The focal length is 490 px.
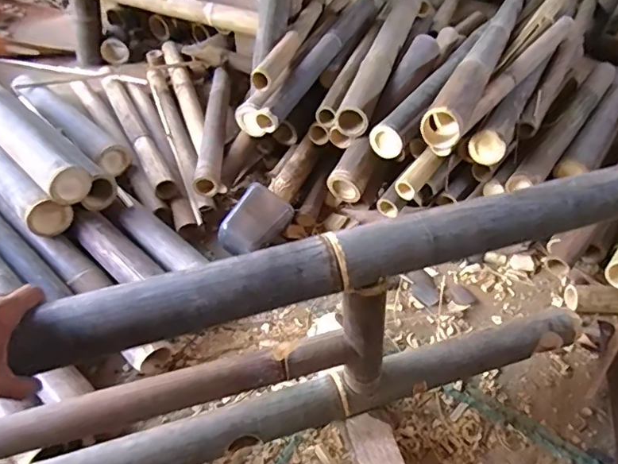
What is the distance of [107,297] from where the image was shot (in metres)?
0.498

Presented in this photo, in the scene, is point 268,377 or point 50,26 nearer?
point 268,377

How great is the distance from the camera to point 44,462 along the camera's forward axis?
0.672m

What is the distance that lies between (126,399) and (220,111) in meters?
0.900

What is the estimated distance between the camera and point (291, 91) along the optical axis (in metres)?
1.154

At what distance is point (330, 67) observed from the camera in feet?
4.121

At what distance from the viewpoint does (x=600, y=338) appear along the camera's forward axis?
90.1 cm

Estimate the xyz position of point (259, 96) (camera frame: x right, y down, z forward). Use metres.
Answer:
(-0.109, -0.301, 1.116)

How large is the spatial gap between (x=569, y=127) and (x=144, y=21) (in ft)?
4.377

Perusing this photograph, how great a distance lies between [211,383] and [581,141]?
1014mm

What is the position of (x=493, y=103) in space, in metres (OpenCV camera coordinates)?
(0.387, -0.268, 1.012)

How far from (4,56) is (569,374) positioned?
180.8 centimetres

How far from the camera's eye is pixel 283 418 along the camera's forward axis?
69.4 centimetres

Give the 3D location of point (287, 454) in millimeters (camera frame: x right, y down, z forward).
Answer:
(-32, 346, 751)

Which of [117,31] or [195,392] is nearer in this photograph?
[195,392]

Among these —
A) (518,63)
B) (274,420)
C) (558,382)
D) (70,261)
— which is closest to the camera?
(274,420)

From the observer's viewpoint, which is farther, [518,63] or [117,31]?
[117,31]

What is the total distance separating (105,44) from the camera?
63.31 inches

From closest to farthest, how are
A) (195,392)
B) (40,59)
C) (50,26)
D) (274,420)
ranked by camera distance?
1. (195,392)
2. (274,420)
3. (40,59)
4. (50,26)

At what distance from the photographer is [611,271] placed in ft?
3.016

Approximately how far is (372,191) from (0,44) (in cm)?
128.7

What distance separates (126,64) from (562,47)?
49.81 inches

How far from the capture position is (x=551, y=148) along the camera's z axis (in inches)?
42.31
